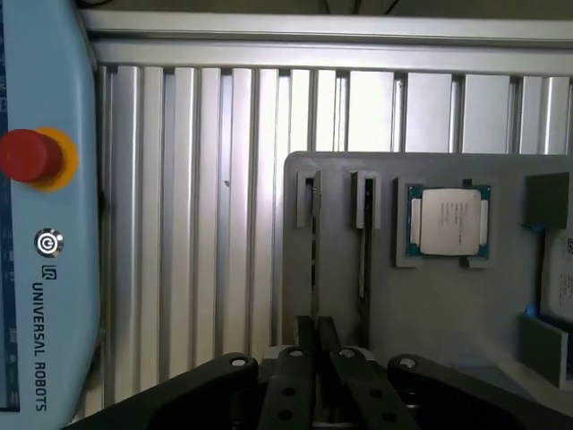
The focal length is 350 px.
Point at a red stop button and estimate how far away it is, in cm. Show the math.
Position in the image: (30, 156)
Edge pixels: (31, 130), (31, 182)
Span in pixels = 182 - 130 = 52 px
Actual span: about 2.8 cm
Distance from the camera = focal length * actual span / span in pixels = 350 * 2.8 / 52 = 18.8 cm
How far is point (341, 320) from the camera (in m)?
0.24
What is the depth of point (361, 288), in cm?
23.6
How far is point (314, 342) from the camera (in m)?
0.12
